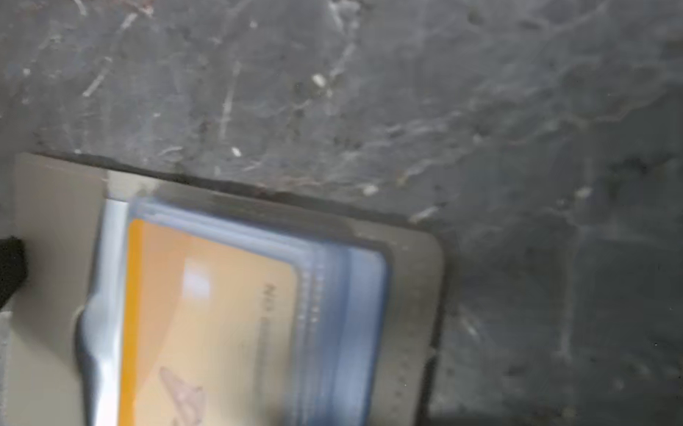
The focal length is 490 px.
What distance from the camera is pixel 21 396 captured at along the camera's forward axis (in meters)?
0.181

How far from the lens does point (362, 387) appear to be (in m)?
0.107

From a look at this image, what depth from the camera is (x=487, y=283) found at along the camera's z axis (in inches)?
3.89

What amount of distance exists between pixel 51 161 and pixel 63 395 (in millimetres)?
81

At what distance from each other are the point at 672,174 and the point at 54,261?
172 millimetres

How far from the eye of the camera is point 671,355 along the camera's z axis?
0.287 feet

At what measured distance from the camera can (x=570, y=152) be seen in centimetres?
9.2

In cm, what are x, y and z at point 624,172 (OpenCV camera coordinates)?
(4.3, -0.5, 9.0)

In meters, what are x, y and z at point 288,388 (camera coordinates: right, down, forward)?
(-0.013, 0.037, 0.109)

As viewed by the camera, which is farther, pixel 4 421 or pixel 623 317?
pixel 4 421

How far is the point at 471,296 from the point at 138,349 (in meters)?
0.088

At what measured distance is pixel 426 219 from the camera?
103mm

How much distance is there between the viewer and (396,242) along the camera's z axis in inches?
4.18

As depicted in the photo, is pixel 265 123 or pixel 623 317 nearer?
pixel 623 317

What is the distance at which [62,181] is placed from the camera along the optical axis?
0.157m

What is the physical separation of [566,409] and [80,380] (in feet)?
0.489

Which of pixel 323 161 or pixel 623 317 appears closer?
pixel 623 317
